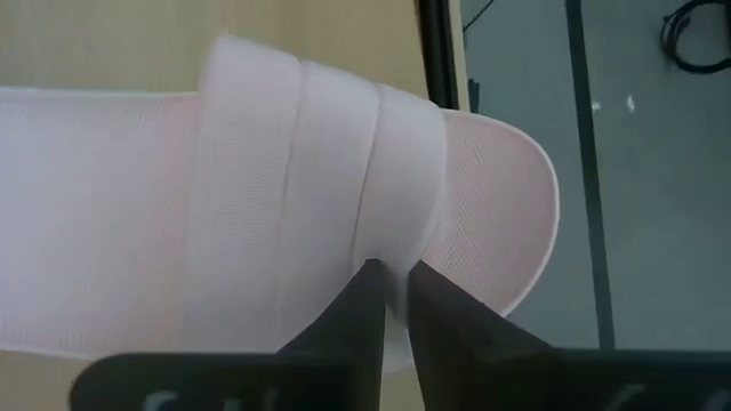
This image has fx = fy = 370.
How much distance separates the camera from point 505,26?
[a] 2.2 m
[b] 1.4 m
[b] 1.4 m
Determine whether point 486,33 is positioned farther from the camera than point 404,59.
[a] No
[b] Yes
[b] Yes
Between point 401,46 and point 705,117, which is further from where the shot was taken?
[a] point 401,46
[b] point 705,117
[b] point 705,117
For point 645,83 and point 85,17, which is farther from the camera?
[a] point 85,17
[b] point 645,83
[b] point 645,83
